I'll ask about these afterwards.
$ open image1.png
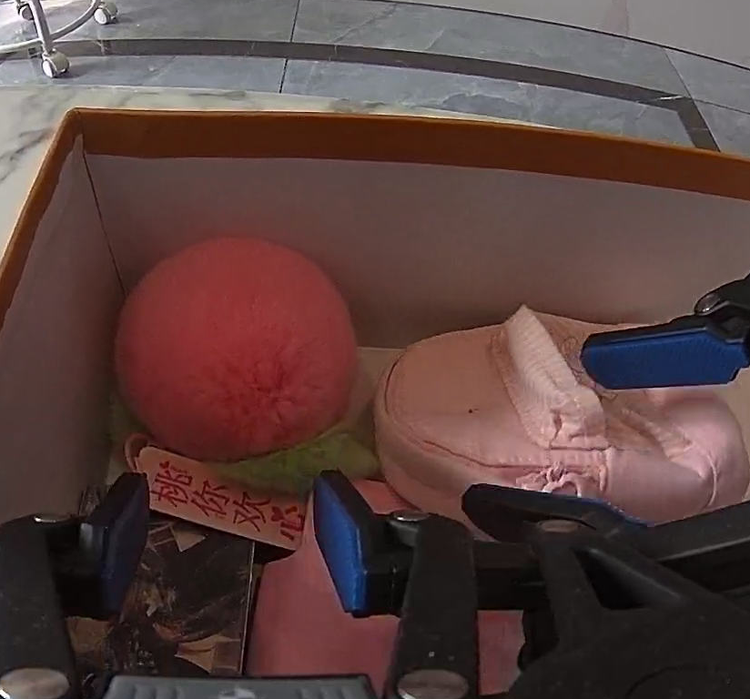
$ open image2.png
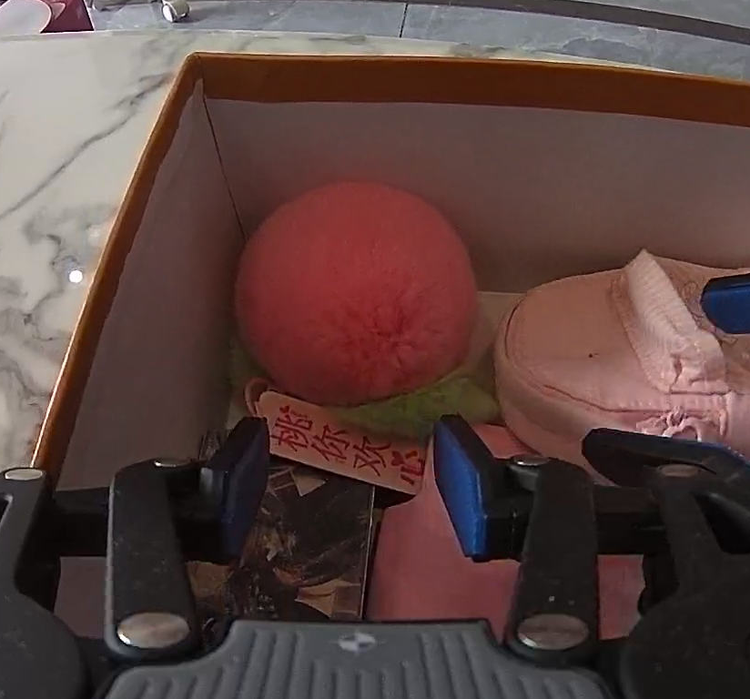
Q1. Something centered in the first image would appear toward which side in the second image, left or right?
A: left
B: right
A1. B: right

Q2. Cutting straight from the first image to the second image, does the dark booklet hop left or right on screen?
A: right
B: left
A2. A: right

